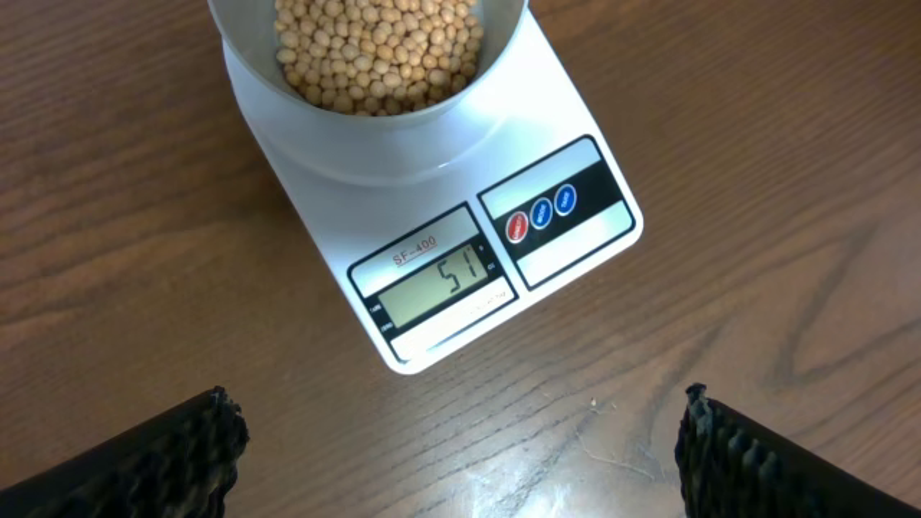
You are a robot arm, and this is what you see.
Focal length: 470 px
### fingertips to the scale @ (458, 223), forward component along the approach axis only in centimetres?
14.3

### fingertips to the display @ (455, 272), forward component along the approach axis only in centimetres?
13.3

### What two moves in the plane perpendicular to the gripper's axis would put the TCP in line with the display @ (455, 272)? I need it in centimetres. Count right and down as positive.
[-0.4, 3.5]

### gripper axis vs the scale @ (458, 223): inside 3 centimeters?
Yes.

